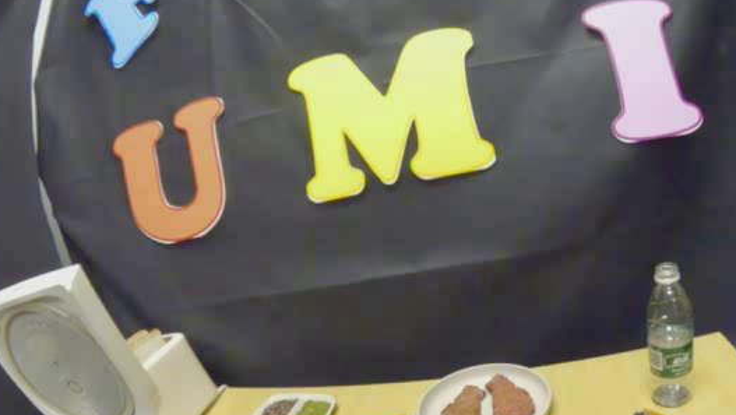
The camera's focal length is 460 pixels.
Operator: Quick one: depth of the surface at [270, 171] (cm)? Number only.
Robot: 88.9
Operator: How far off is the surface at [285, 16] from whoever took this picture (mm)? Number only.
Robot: 863
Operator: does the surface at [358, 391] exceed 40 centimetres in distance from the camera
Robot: yes
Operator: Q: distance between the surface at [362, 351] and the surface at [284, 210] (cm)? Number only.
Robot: 35.0
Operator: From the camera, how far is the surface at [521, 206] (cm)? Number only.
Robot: 75.1
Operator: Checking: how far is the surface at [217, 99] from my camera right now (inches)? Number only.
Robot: 35.7
